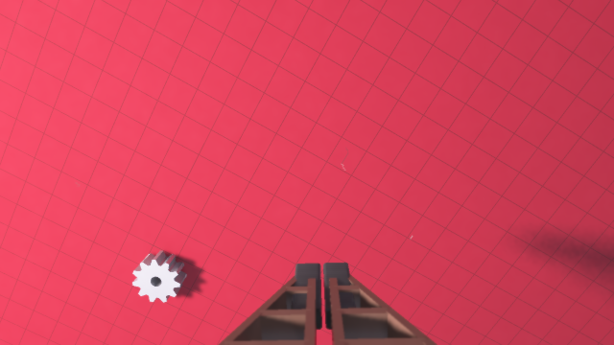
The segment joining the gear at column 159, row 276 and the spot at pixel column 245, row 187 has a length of 3 inches.
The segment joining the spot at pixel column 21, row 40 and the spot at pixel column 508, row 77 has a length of 11 inches.
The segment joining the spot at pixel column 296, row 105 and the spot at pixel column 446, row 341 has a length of 8 inches.
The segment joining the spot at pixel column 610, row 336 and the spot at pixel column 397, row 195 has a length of 8 inches.
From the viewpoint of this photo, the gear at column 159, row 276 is 10 inches away.
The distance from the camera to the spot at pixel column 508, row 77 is 9 inches.
